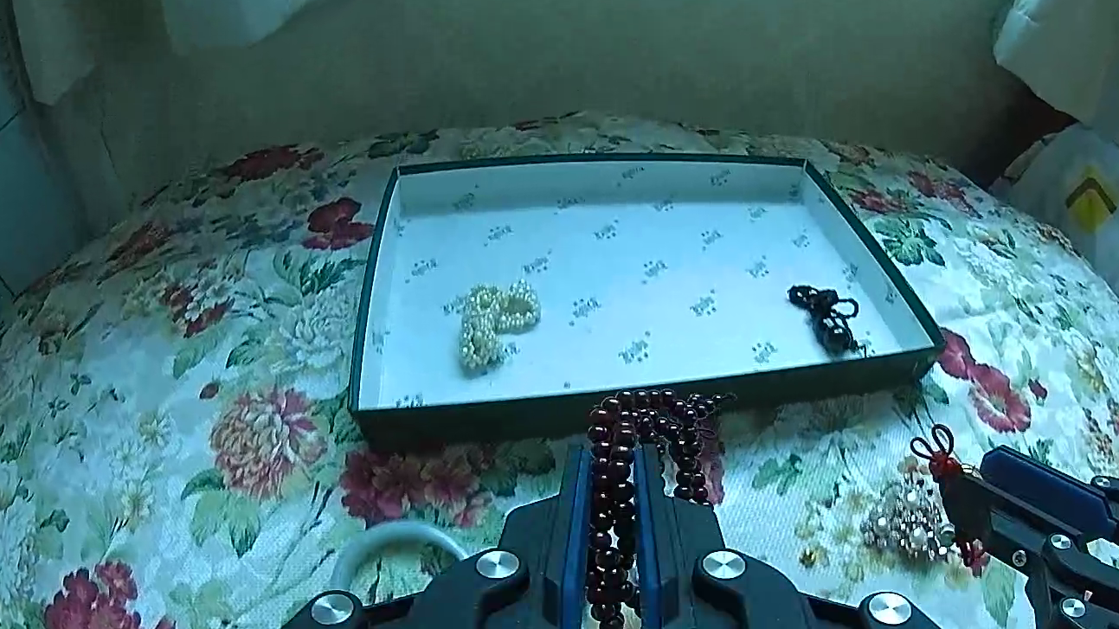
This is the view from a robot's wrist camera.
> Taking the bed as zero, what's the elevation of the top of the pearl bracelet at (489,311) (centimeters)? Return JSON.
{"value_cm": 1.8}
